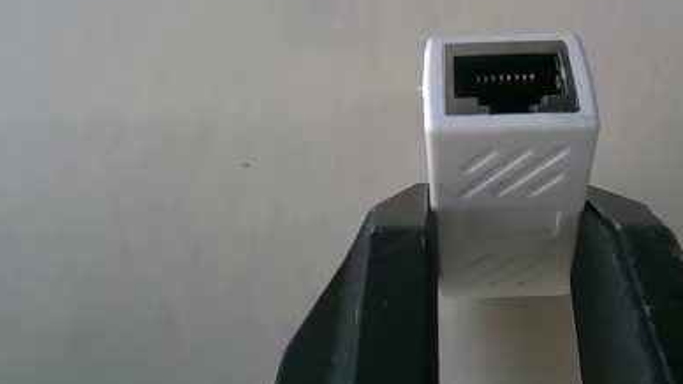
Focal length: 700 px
At its longest, the coupler at 507,125 measures roughly 3.6cm.
The coupler at 507,125 appears at a camera distance of 8.2cm.
The width across the coupler at 507,125 works out to 2.0cm.
